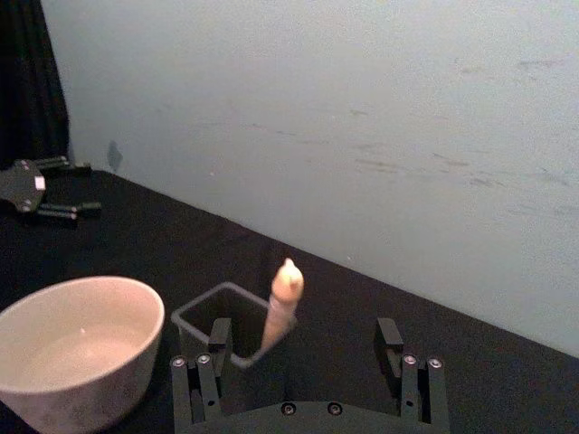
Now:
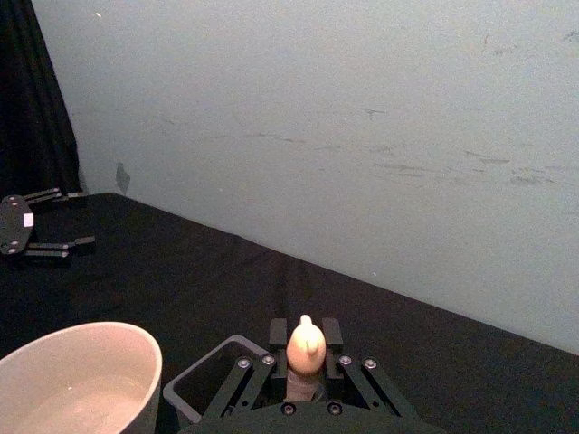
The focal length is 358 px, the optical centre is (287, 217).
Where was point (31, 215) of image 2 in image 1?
[42, 179]
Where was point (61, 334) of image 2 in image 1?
[74, 284]
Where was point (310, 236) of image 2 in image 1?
[293, 221]
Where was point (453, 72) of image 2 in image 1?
[427, 85]
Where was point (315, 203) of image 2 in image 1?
[299, 192]
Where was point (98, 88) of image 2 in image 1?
[96, 67]
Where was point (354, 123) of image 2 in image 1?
[340, 121]
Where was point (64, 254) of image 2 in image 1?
[73, 216]
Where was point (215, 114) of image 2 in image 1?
[212, 103]
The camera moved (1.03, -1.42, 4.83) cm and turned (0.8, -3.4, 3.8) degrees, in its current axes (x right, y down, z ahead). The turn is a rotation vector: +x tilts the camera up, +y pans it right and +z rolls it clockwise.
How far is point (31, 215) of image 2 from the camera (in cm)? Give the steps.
In image 1: (42, 179)
Lens distortion: small
Corrected for the turn = (42, 179) rotated by (-0.8, 3.4, -3.8) degrees = (71, 200)
Shift in x = 71 - 31 = 40 px
Pixels from centre = 71 - 287 = -216 px
Depth = (focal length × move right - pixels from centre × move ahead) / shift = (358 × 1.03 - (-216) × 4.83) / 40 = (368.74 - (-1043.28)) / 40 = 1412.02 / 40 = 35.3 cm
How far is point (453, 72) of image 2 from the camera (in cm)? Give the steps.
In image 1: (427, 85)
Lens distortion: small
Corrected for the turn = (427, 85) rotated by (-0.8, 3.4, -3.8) degrees = (442, 78)
Shift in x = 442 - 453 = -11 px
Pixels from centre = 442 - 287 = 155 px
Depth = (focal length × move right - pixels from centre × move ahead) / shift = (358 × 1.03 - 155 × 4.83) / (-11) = (368.74 - 748.65) / (-11) = -379.91 / (-11) = 34.5 cm
